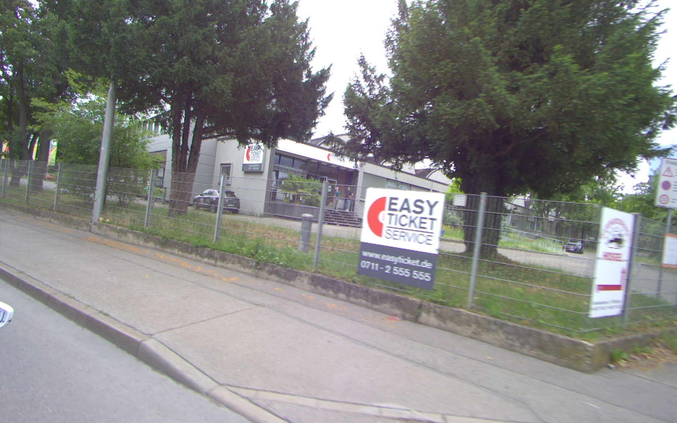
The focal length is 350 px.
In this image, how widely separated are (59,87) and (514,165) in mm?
19255

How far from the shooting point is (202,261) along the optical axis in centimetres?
695

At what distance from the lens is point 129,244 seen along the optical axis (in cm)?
826

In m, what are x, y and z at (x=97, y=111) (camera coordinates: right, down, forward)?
(-8.14, -3.52, 11.68)

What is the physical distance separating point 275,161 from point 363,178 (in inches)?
287

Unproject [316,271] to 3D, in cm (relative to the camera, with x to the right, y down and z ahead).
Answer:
(-40, 81, 582)

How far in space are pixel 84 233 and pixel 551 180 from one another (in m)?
11.6

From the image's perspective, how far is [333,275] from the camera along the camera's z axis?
556 cm

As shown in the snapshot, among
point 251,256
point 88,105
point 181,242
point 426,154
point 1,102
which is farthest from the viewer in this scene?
point 1,102

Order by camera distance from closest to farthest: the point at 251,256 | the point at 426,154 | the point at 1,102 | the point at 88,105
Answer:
the point at 251,256
the point at 426,154
the point at 88,105
the point at 1,102

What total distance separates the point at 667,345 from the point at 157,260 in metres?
8.42

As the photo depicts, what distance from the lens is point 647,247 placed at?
4857mm

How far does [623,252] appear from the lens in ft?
14.4

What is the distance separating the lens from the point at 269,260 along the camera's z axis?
6.17 m

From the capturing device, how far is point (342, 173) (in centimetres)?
3029

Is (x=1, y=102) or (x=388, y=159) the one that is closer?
(x=388, y=159)

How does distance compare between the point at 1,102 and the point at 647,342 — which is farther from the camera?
the point at 1,102

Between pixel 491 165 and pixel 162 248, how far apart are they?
7678mm

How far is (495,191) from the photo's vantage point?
9.17 m

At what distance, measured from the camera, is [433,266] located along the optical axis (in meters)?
4.81

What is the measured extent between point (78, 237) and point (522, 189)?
1089 cm

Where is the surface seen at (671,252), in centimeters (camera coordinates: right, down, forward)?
(513, 47, 538)
